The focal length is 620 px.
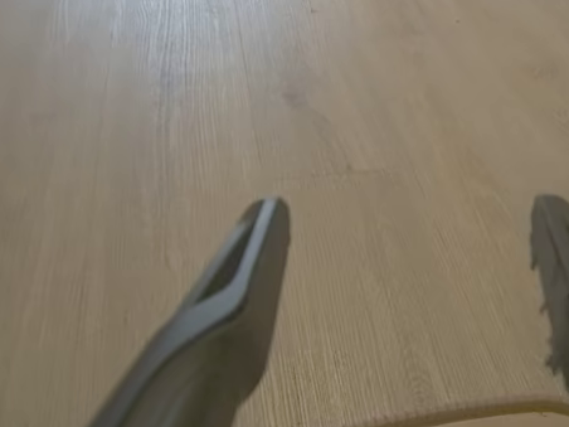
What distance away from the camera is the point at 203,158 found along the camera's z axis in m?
0.773

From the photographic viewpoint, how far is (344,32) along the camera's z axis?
97.0 centimetres

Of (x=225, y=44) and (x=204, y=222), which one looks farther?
(x=225, y=44)

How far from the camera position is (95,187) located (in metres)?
0.747

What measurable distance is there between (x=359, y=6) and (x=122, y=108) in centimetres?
42.6

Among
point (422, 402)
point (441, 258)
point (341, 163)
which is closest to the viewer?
point (422, 402)

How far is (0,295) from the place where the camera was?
65.5 cm

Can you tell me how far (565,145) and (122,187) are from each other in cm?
55.0

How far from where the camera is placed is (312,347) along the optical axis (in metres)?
0.591

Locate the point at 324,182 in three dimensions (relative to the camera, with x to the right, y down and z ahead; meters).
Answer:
(0.046, -0.037, 0.738)

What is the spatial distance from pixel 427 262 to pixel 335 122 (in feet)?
0.821

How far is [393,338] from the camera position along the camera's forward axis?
1.945 ft

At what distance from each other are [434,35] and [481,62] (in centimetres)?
9.8

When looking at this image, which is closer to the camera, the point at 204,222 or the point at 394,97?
the point at 204,222

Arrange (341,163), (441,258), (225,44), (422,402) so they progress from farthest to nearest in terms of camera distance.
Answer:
1. (225,44)
2. (341,163)
3. (441,258)
4. (422,402)

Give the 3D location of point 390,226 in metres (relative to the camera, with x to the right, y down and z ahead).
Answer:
(0.116, 0.015, 0.686)

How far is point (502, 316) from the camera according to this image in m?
0.600

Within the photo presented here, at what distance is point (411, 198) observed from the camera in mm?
715

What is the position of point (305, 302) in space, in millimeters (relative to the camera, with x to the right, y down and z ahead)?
(21, 86, 624)

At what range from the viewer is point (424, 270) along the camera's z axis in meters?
0.644

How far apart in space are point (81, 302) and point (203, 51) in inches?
17.14

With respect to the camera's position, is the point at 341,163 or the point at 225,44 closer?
the point at 341,163

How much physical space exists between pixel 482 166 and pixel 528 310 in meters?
0.214
